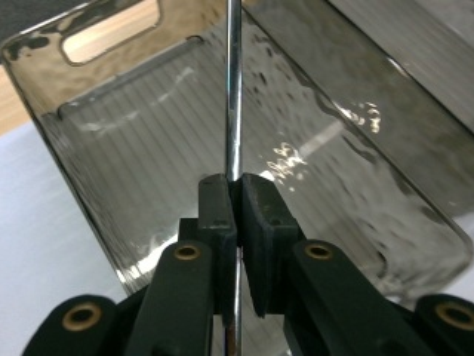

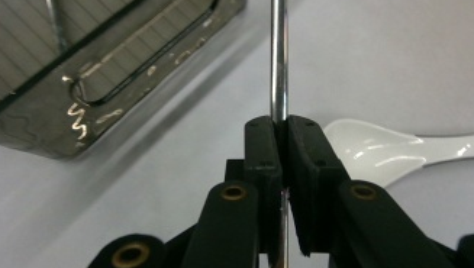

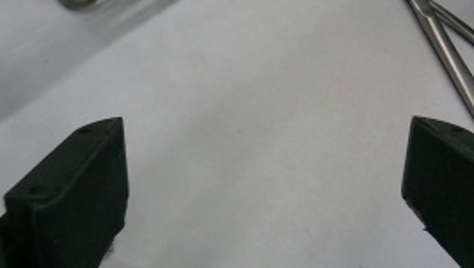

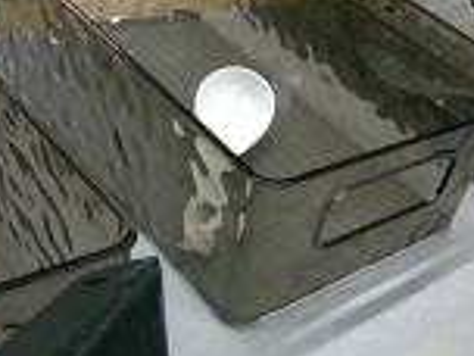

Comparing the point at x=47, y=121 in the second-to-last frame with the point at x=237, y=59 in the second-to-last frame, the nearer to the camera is the point at x=47, y=121 in the second-to-last frame.
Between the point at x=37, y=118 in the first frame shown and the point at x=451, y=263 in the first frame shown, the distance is 244 mm.
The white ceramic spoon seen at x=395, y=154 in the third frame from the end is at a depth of 186 mm.
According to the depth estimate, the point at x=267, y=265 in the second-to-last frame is 171 mm from the camera.
